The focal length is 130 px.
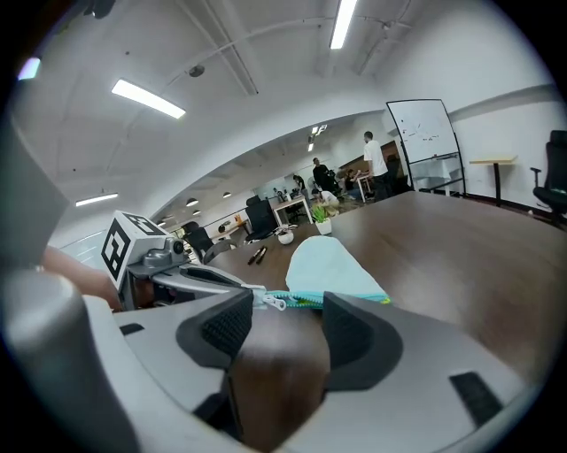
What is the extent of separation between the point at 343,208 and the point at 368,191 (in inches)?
42.44

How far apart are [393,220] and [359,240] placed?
0.488ft

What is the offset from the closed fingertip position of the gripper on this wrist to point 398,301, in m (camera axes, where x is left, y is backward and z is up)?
(-0.166, -0.038, -0.053)

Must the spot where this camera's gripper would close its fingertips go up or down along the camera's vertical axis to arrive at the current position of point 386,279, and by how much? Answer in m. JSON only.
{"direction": "down", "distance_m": 0.037}

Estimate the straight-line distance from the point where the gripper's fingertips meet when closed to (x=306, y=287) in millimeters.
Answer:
151

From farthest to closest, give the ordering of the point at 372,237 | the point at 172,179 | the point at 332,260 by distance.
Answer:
the point at 172,179, the point at 372,237, the point at 332,260

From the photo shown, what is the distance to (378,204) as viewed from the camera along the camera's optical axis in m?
0.55

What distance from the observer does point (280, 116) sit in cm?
232.3

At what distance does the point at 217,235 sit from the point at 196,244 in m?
0.41

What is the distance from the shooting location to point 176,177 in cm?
285.4

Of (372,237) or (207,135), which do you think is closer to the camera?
(372,237)

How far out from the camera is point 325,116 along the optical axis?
7.353 feet

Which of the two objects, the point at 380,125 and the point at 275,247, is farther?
the point at 380,125

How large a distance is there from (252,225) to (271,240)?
2214 millimetres

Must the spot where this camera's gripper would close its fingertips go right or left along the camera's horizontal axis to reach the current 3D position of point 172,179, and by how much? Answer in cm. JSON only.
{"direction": "left", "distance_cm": 314.2}

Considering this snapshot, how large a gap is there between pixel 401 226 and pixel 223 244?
1947mm

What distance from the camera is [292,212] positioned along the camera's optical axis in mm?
4619

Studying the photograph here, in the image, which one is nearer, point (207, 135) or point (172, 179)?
point (207, 135)

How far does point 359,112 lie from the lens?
2123 millimetres

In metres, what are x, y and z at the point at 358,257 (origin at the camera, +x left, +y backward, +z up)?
(-0.165, -0.286, -0.069)

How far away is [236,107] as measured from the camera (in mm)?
2282

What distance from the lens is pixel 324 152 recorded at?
17.336ft

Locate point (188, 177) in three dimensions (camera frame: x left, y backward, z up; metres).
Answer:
(2.537, -2.845, 1.282)

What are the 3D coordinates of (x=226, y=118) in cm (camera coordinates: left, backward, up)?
(137.9, -236.5, 247.3)

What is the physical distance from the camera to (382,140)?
9.589 ft

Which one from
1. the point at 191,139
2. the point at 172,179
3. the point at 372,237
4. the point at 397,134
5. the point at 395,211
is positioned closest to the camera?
the point at 372,237

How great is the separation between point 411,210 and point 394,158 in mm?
3236
